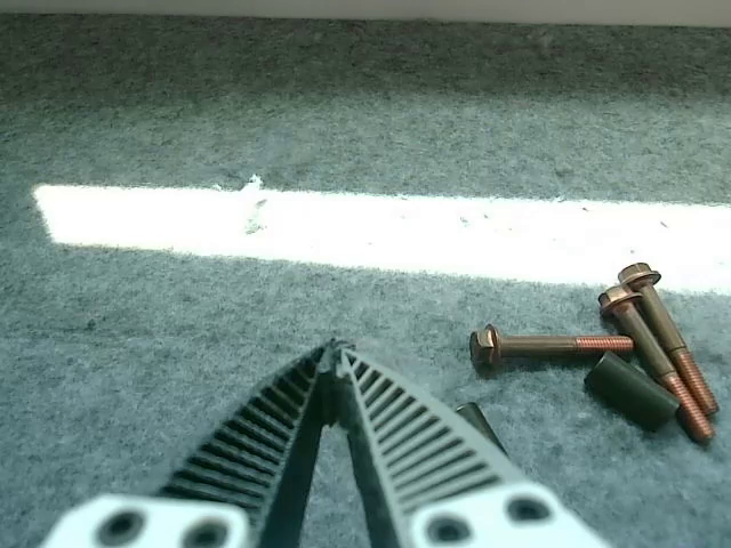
<question>Does the photo show a sleeve? Yes or no?</question>
<answer>Yes</answer>
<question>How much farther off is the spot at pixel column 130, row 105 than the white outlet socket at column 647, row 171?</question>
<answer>I don't see the white outlet socket anywhere in the frame.</answer>
<question>Where in the image can you see any bolts?</question>
<answer>column 548, row 344</answer>
